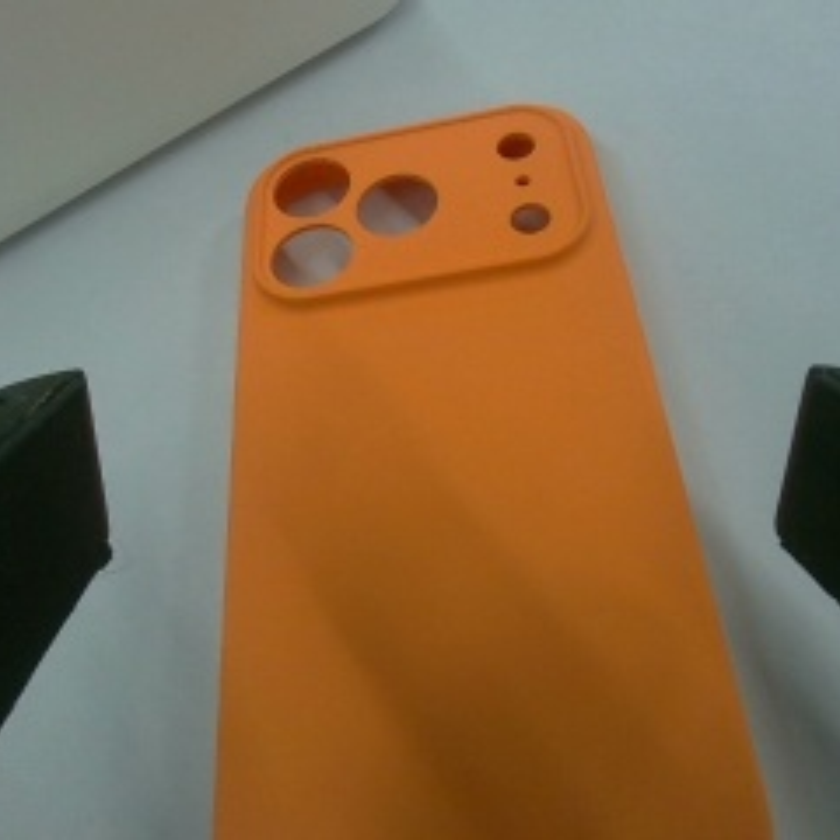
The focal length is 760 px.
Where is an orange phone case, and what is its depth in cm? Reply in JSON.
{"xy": [484, 691], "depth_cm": 11.0}
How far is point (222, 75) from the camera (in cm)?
18.8
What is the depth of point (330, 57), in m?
0.21
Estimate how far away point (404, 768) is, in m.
0.11
